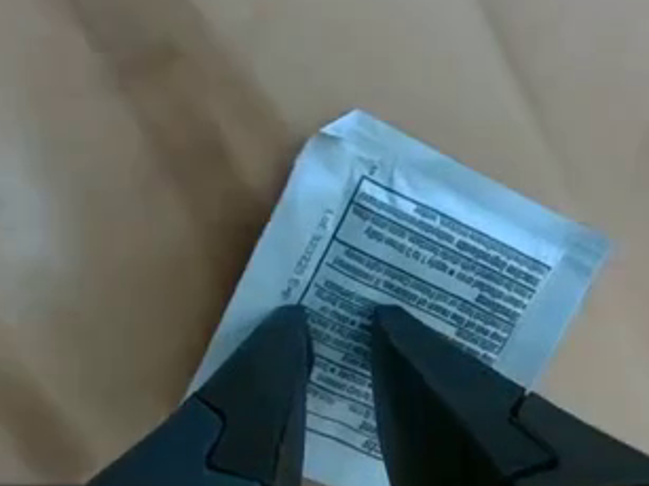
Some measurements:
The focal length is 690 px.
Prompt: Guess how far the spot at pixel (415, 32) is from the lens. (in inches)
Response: 3.8 in

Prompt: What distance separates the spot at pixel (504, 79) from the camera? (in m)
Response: 0.102 m

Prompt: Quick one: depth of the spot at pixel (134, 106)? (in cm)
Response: 9.2 cm

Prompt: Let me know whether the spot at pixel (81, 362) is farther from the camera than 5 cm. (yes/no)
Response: yes

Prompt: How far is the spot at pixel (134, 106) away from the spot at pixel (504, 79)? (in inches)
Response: 2.1 in

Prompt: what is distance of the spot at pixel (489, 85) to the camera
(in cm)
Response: 10.1 cm

